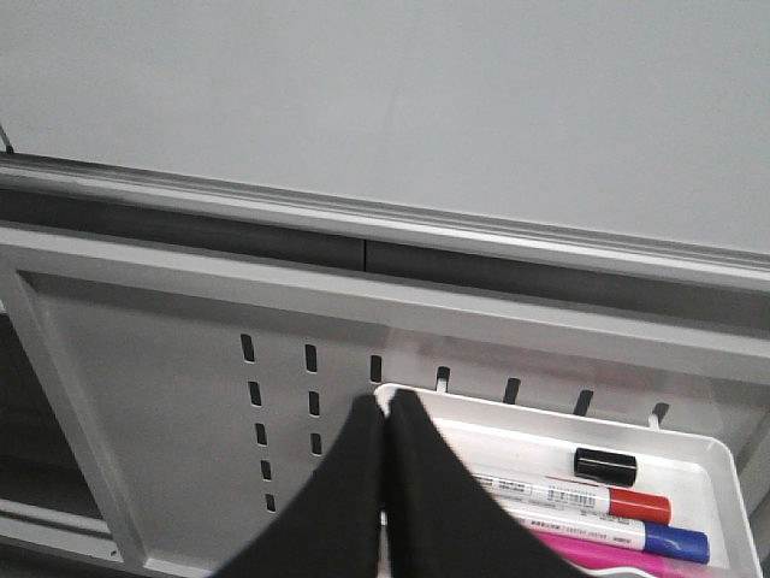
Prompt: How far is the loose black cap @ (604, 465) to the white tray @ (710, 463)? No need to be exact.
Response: ~0.06m.

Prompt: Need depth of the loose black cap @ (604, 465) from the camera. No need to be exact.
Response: ~0.34m.

